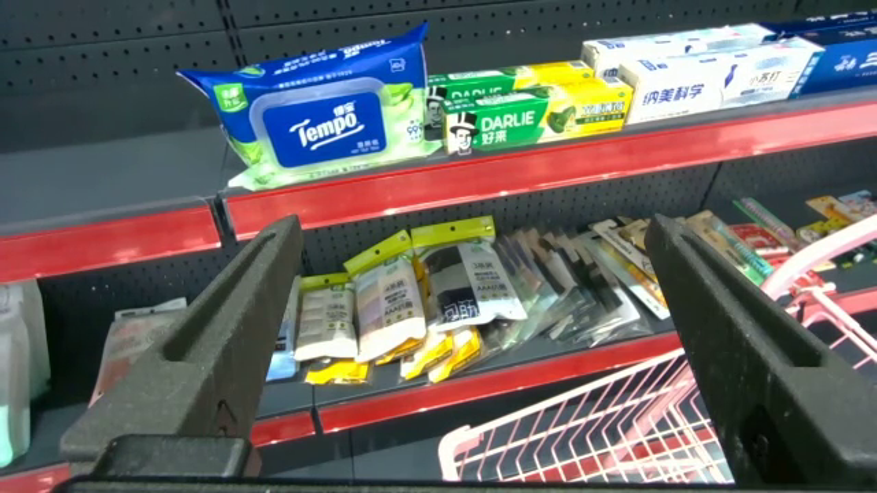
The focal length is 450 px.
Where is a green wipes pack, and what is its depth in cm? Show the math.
Position in the image: (321, 110)
Opposite edges: (224, 129), (423, 92)
Size in pixels = √((423 − 224)² + (129 − 92)²) = 202 px
Actual size ≈ 16.1 cm
Distance = focal length × actual size / size in pixels = 450 × 16.1 / 202 = 35.9 cm
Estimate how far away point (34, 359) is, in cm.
71.5
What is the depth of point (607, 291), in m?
0.808
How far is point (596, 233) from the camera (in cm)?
87.6
